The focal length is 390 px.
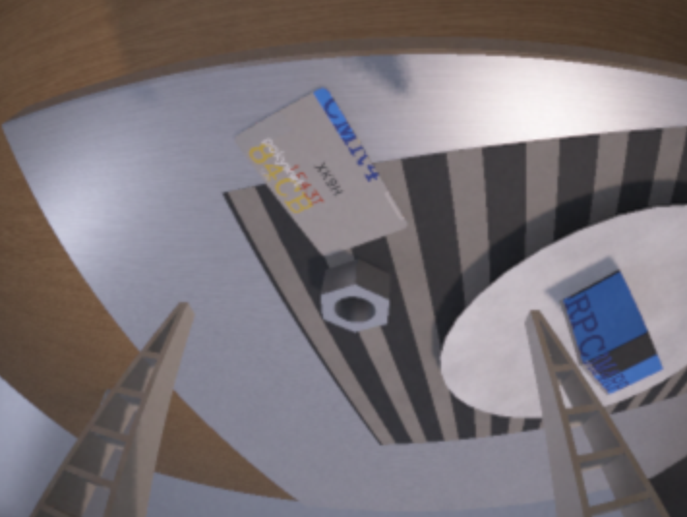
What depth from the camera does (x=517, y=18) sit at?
1.929 feet

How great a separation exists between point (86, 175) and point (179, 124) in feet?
0.283

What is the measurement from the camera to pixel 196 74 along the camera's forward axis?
0.158m

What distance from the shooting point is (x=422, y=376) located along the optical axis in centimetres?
31.5

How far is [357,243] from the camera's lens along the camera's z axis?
0.216 metres

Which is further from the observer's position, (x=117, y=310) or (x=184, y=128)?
(x=117, y=310)

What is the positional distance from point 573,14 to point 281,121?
72.8 cm

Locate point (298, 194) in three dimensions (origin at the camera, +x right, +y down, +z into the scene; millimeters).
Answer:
(-23, -32, 197)

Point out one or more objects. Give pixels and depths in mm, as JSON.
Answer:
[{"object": "plate", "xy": [662, 272], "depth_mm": 199}, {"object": "card", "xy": [322, 173], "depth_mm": 187}, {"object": "box", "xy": [610, 334], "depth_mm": 184}, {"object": "nut", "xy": [355, 283], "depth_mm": 211}]

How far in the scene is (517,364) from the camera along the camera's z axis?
11.22 inches

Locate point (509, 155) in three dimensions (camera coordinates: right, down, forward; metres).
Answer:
(0.077, -0.048, 0.167)

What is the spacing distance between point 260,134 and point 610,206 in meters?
0.187

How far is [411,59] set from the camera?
0.143 metres

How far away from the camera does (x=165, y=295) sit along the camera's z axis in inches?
10.96

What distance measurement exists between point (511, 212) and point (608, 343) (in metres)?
0.097

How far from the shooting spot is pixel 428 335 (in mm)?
272

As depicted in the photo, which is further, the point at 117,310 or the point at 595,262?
the point at 117,310
